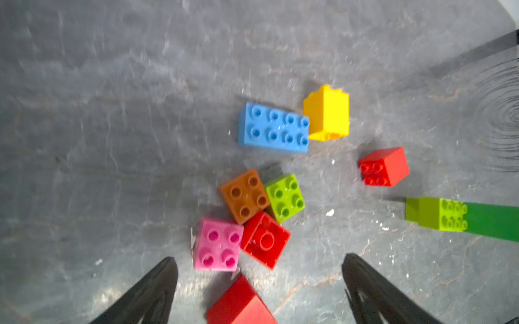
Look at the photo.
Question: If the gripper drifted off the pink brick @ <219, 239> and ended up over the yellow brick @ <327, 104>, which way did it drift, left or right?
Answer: right

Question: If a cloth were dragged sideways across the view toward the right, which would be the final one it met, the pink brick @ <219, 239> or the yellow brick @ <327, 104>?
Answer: the yellow brick

